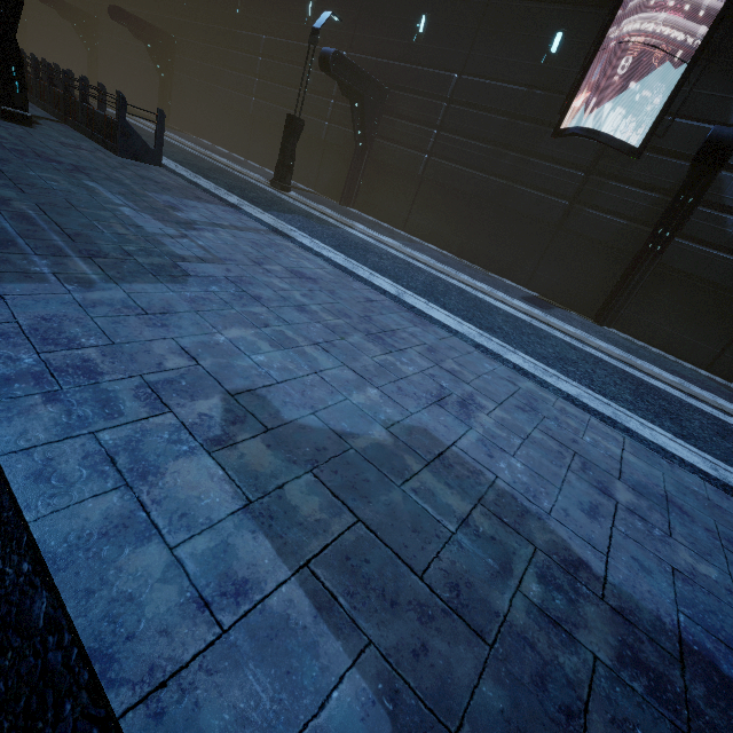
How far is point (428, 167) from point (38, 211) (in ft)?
46.4

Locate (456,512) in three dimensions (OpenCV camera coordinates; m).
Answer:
(0.57, 0.93, 2.34)

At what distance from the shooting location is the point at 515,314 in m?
8.74

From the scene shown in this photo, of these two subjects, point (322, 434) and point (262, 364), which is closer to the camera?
point (322, 434)

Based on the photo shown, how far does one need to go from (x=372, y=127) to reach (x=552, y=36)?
7.01m

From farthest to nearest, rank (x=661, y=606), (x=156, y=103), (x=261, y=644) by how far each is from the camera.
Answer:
1. (x=156, y=103)
2. (x=661, y=606)
3. (x=261, y=644)

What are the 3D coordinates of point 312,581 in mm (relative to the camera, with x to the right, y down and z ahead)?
(-246, 970, 1655)

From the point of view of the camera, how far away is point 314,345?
370cm

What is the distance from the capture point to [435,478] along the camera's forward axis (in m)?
2.56

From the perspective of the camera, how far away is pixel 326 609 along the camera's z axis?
1.57 m

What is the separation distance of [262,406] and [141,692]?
1.62 meters

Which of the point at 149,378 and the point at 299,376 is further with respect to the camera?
the point at 299,376

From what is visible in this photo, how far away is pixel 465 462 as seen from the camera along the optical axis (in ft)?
9.36

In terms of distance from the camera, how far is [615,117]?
11367 mm

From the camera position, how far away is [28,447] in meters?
1.74

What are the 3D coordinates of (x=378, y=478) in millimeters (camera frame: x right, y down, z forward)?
(78, 722, 2371)

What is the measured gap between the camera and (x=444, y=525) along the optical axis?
2.22 meters

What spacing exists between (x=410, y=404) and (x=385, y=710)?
2209mm

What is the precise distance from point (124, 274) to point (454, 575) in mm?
3882

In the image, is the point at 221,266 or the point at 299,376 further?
the point at 221,266

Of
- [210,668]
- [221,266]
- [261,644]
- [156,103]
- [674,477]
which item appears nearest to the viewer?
[210,668]

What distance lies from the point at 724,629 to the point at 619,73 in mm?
14989

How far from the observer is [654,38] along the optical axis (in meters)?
10.7
